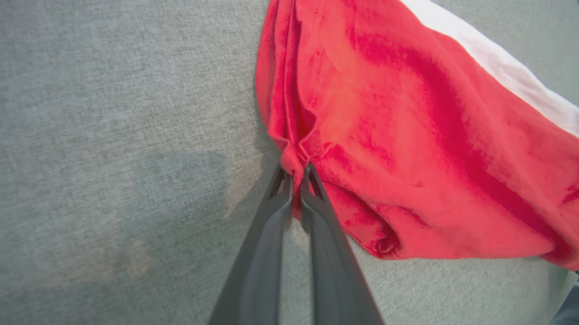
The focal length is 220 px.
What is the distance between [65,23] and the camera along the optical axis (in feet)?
0.309

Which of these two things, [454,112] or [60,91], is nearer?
[60,91]

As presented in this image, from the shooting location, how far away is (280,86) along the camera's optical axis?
118 millimetres

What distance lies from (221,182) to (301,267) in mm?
58

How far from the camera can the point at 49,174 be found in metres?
0.085

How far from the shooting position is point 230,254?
0.101m

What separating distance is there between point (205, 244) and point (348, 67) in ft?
0.404

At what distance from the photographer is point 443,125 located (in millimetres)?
144

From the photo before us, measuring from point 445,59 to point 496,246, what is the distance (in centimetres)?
12.8

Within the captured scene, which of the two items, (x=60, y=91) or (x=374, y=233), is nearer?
(x=60, y=91)

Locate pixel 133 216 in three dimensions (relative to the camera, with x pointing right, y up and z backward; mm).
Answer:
(-66, -26, -92)

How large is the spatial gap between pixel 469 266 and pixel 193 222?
179 millimetres

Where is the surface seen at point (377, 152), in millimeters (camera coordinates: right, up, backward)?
(52, 2, -127)

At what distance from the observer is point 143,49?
0.102m

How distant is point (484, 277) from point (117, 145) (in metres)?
0.239

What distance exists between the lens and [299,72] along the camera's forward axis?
4.63 inches

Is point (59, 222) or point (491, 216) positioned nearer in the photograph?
point (59, 222)

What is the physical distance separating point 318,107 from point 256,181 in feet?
0.164

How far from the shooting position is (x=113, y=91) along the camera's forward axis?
0.316 feet

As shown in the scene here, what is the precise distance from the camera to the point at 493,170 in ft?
0.458

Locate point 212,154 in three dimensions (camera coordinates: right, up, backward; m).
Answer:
(-0.036, 0.001, -0.105)
